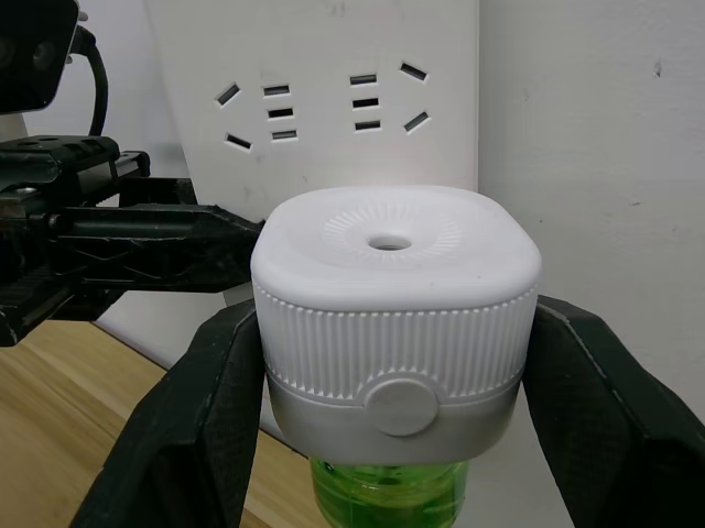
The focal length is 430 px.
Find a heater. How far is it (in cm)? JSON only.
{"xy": [394, 319], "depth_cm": 6.9}
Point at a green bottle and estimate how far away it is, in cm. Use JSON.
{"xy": [386, 491], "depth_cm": 9.4}
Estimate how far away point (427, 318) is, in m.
0.070
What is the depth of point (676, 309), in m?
0.153
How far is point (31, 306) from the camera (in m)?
0.117
